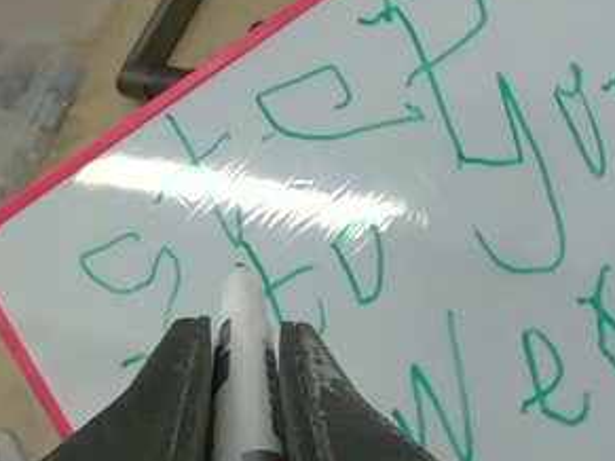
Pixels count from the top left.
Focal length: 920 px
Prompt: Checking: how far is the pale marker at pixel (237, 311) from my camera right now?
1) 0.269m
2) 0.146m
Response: 2

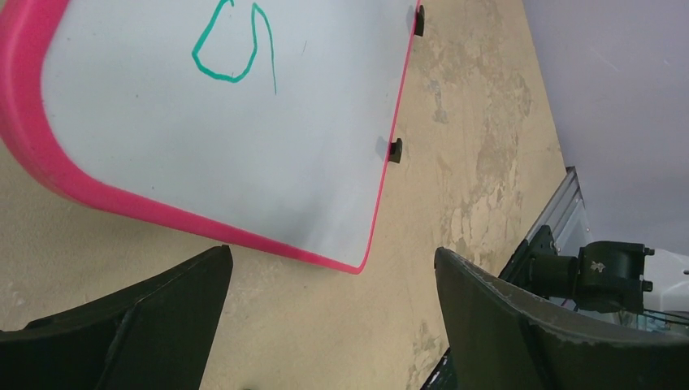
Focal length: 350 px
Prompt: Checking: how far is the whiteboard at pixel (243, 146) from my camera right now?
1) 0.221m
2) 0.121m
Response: 2

